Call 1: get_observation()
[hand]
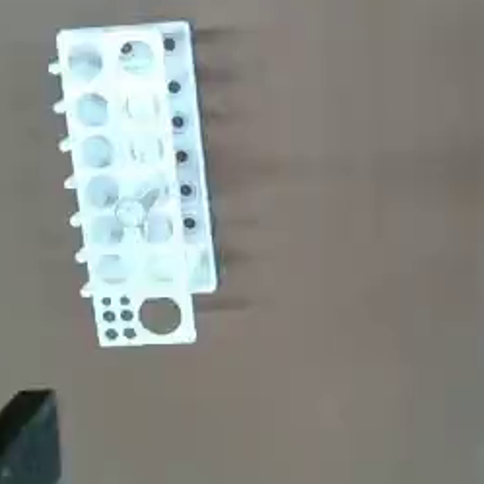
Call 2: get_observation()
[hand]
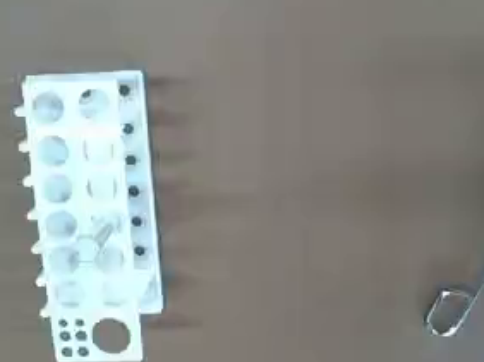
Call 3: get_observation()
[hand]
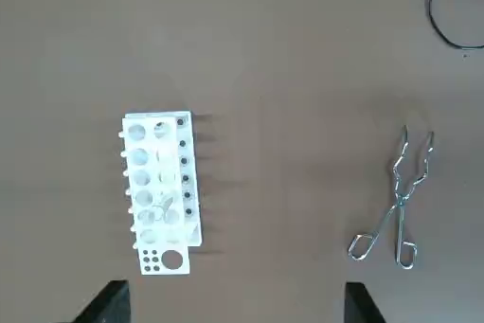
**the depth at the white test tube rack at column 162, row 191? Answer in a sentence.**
The depth is 494 millimeters.

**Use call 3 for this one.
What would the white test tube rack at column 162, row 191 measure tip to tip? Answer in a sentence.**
It comes to about 227 millimeters.

